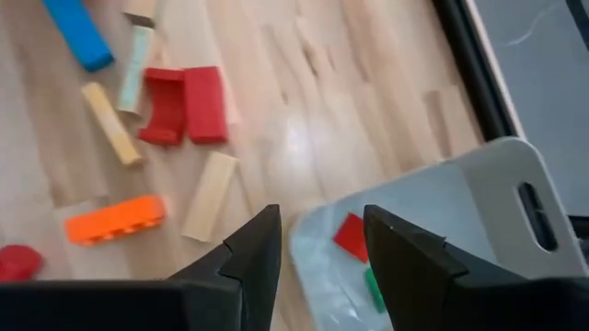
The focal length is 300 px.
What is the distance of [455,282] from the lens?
0.057m

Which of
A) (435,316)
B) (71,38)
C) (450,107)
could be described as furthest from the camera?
(450,107)

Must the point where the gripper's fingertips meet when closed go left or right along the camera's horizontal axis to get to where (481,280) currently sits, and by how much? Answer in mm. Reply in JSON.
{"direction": "right", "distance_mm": 24}

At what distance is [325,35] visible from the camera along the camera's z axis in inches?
11.77

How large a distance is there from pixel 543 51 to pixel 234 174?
1.639 metres

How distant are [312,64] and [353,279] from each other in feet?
0.683

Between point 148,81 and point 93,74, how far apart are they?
2.50 inches

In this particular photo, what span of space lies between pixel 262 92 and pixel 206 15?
94 mm

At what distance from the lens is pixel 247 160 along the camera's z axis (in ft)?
0.909

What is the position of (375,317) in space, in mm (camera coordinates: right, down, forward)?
(69, 135, 266)

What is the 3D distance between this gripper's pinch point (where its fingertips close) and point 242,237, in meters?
0.040

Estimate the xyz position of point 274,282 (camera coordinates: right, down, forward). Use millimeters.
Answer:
(-7, 34, 89)

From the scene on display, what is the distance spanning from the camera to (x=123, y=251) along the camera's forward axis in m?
0.256

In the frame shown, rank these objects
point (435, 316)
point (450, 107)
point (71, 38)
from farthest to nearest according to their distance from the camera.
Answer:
point (450, 107), point (71, 38), point (435, 316)

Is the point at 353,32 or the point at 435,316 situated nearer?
the point at 435,316

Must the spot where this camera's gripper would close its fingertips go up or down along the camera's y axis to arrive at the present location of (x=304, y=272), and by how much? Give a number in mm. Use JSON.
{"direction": "down", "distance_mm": 77}

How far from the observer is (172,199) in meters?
0.266

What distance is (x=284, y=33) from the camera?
0.967 ft

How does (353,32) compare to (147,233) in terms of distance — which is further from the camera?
(353,32)

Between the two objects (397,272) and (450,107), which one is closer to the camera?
(397,272)

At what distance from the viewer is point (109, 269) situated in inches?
9.98

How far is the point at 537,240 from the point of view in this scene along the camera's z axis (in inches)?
9.79

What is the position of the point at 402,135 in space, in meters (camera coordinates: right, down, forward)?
(0.103, -0.032, 0.296)

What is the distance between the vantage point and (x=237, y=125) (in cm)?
28.0

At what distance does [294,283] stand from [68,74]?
281 mm

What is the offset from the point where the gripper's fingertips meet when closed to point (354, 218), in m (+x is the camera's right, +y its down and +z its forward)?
(0.041, 0.028, 0.165)

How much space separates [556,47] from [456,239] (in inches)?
61.78
